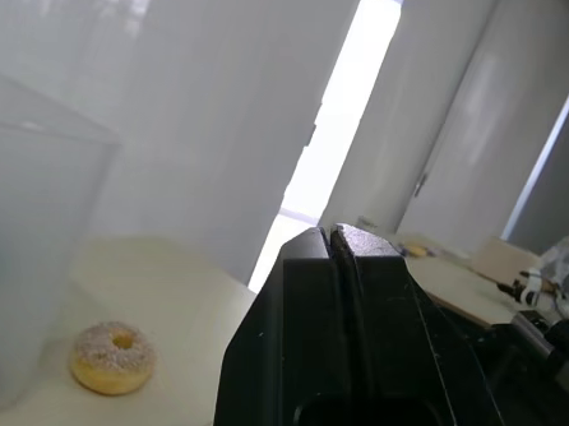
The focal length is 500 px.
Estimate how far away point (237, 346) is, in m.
0.067
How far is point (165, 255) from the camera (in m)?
0.822
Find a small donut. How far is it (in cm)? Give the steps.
Pixel: (112, 357)
Edges: (70, 358), (153, 358)
Size in pixels = 153 − 70 = 83 px
Physical size ≈ 7.4 cm
Depth = focal length × physical size ÷ size in pixels = 500 × 7.4 ÷ 83 = 44.6 cm
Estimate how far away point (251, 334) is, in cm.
6.8
